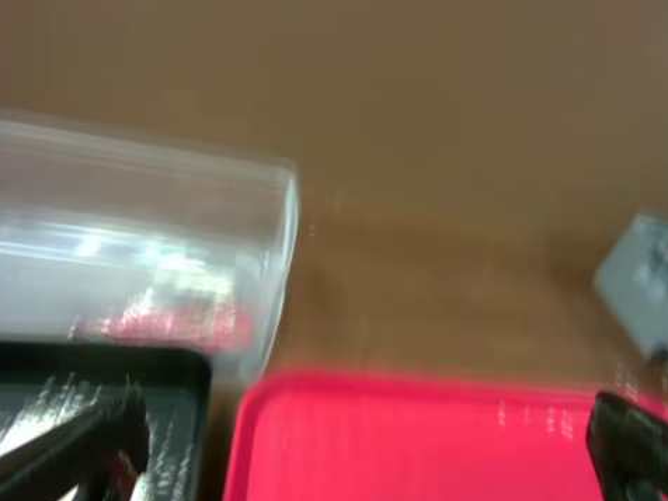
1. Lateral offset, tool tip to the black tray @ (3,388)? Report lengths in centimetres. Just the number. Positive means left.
+24.6
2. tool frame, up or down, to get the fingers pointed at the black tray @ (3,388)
down
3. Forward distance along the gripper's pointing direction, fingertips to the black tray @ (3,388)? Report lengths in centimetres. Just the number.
16.1
